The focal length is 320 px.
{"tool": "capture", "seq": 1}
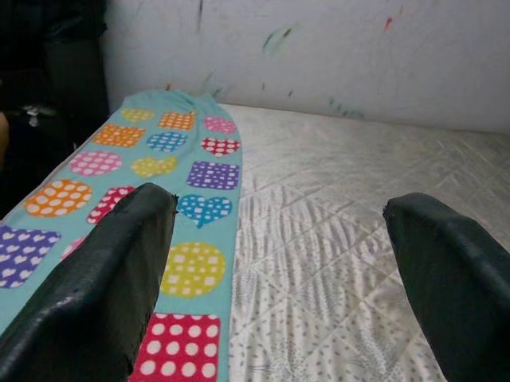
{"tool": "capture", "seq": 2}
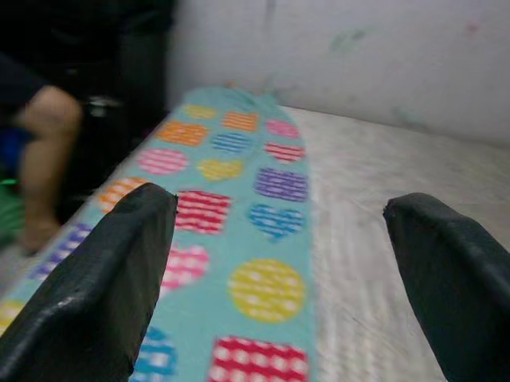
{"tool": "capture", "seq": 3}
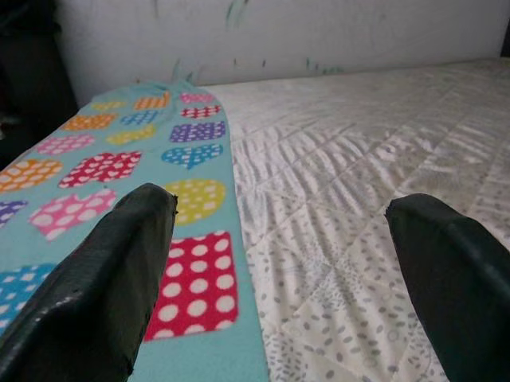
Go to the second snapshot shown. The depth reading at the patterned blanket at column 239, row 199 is seven hundred fifty-seven millimetres.
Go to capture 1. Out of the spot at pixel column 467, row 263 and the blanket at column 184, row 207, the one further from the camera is the blanket at column 184, row 207.
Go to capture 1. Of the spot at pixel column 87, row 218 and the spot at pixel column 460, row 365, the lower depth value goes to the spot at pixel column 460, row 365.
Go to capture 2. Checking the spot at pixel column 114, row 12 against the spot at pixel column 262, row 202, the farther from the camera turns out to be the spot at pixel column 114, row 12.
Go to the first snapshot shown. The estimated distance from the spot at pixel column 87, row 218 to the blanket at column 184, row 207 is one hundred ninety-nine millimetres.
